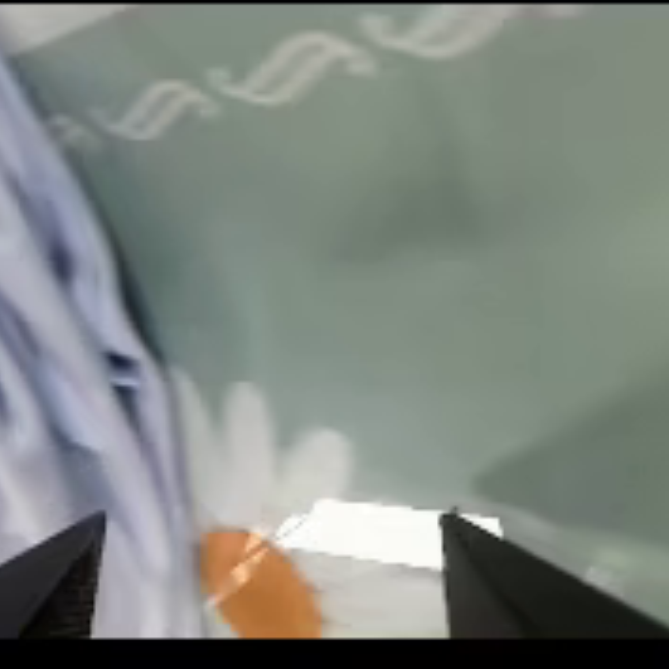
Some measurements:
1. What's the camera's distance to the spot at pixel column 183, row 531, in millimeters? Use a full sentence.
The spot at pixel column 183, row 531 is at a depth of 233 mm.
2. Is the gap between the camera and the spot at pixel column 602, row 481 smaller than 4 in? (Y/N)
N.
